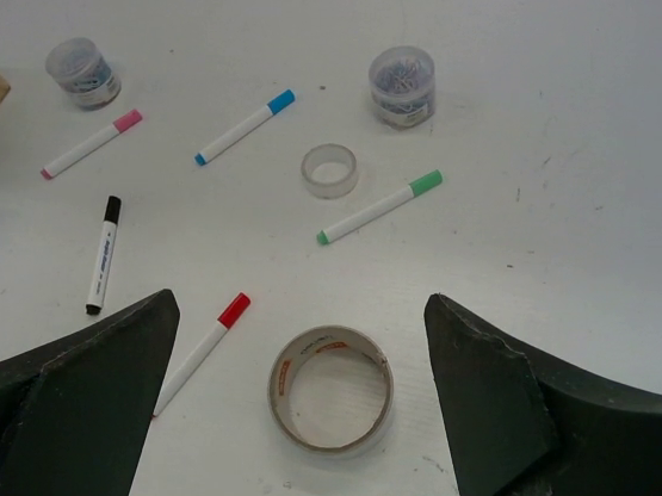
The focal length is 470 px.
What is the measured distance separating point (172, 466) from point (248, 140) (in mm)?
308

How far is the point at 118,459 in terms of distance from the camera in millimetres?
106

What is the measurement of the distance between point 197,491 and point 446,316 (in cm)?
28.7

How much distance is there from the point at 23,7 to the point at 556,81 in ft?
2.361

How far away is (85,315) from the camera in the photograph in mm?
414

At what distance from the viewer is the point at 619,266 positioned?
36.3 centimetres

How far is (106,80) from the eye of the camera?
0.526 metres

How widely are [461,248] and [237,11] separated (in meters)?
0.418

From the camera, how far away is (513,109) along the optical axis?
44.7 cm

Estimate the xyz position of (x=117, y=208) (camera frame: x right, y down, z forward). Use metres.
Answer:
(-0.213, -0.040, 0.460)

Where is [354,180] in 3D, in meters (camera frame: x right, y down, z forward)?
(0.022, -0.061, 0.428)

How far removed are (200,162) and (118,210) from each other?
95 millimetres

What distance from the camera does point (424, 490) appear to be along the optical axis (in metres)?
0.313

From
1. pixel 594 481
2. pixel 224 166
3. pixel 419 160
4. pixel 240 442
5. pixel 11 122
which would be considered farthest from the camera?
pixel 11 122

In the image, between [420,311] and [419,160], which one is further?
[419,160]

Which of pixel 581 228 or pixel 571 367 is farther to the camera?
pixel 581 228

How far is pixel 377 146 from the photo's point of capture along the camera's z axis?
45.1cm

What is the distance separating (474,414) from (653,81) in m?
0.466

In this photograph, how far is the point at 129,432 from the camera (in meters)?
0.112

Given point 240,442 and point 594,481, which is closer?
point 594,481

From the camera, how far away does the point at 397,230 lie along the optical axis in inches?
15.99

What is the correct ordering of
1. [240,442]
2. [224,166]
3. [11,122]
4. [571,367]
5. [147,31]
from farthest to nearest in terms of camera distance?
[147,31], [11,122], [224,166], [240,442], [571,367]

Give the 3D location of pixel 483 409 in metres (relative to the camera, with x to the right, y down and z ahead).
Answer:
(0.033, 0.035, 0.102)
